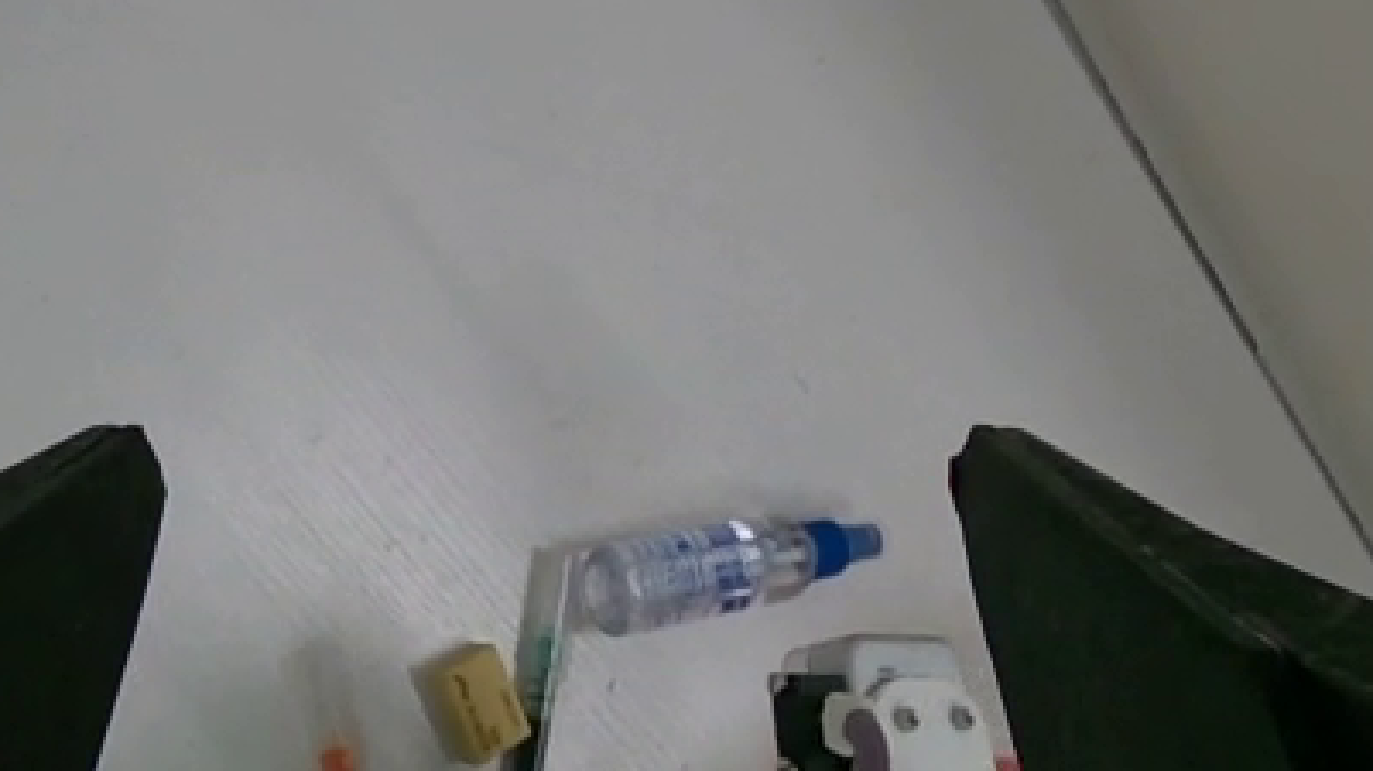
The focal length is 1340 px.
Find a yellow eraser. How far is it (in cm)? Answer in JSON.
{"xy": [474, 704], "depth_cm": 42.4}
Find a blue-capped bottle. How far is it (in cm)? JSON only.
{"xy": [641, 584], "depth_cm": 46.9}
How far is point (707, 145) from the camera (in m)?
0.534
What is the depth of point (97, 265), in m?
0.394
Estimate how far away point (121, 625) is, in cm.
13.9
